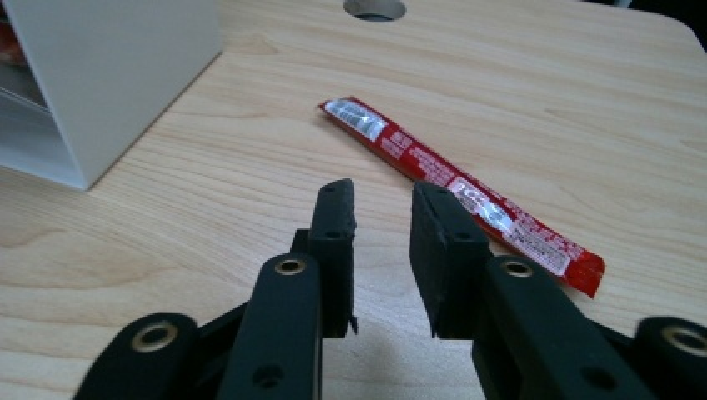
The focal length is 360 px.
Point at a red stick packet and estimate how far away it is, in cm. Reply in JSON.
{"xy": [434, 170], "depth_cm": 16.6}
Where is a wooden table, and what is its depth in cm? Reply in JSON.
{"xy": [584, 100], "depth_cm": 22.5}
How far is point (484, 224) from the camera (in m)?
0.149
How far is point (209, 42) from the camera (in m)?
0.219
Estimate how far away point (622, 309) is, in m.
0.141
